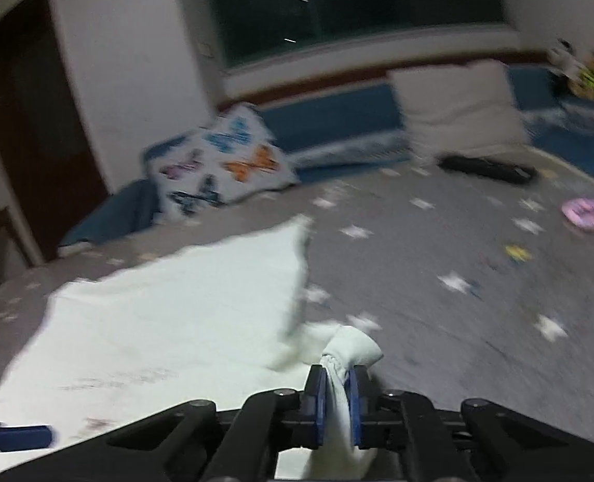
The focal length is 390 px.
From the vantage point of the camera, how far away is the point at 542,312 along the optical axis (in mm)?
236

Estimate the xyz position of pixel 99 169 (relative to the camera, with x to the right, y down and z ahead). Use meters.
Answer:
(-1.280, -0.481, 2.228)

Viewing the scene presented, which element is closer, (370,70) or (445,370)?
(445,370)

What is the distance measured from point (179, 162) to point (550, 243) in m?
1.697

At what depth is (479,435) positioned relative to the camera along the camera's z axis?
0.232 ft

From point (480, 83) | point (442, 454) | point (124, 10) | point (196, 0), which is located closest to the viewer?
point (442, 454)

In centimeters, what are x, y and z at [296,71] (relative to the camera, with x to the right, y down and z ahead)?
(-2.3, -111.8, 236.7)

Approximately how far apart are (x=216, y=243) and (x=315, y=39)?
2.394 metres

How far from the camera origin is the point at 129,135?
6.860 ft

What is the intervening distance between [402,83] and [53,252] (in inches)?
102.57

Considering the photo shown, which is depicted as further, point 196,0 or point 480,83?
point 196,0

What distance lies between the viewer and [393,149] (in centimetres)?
183.9

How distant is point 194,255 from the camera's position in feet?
1.650

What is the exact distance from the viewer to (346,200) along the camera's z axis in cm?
53.6

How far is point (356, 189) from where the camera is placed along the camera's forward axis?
1.834 ft

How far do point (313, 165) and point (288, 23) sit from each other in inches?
50.04

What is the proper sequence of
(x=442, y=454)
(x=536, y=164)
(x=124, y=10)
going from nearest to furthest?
(x=442, y=454) → (x=536, y=164) → (x=124, y=10)

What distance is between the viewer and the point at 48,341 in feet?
1.362

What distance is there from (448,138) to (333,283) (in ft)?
4.993

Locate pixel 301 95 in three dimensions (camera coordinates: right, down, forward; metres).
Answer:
(0.011, -0.820, 2.063)

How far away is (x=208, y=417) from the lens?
84mm

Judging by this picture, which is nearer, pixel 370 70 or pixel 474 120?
pixel 474 120

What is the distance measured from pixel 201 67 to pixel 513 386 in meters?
2.199
